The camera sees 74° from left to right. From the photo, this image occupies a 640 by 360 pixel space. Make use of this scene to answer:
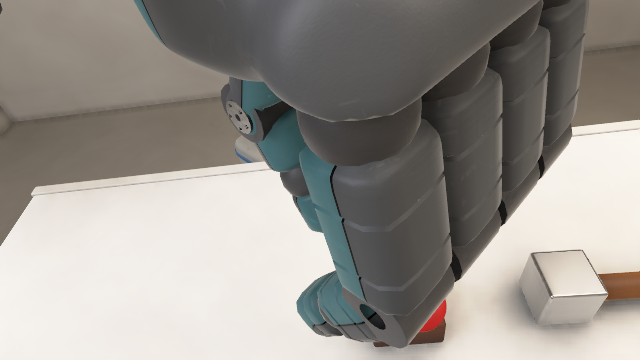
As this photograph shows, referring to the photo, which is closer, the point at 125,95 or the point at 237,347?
the point at 237,347

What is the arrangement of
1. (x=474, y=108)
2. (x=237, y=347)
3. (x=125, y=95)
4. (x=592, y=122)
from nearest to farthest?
(x=474, y=108) < (x=237, y=347) < (x=592, y=122) < (x=125, y=95)

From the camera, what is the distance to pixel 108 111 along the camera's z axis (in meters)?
2.52

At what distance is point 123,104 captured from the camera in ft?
8.22

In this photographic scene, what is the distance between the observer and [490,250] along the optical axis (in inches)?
16.55

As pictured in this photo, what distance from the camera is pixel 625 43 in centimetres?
230.1

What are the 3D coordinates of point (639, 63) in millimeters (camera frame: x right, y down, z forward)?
(1642, -599, 2178)

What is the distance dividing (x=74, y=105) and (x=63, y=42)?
40.2 cm

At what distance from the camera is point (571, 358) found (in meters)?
0.34

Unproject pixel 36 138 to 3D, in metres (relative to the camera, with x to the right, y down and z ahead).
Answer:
(-1.609, -0.235, 2.404)

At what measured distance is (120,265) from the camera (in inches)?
18.42

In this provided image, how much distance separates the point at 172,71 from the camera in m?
2.37

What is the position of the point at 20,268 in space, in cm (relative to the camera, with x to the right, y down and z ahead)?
(-34.2, 10.1, 48.4)

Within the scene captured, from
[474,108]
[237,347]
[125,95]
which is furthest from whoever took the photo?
[125,95]

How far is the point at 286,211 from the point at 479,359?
0.25 metres

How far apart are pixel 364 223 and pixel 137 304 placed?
404mm

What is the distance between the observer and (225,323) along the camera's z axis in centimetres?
40.0

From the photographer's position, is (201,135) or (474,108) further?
(201,135)

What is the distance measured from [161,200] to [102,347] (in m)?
0.19

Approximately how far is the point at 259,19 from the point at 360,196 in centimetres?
3.9

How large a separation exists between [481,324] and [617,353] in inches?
4.00

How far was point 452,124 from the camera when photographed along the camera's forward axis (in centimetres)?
10.0

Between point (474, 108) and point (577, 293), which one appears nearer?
point (474, 108)
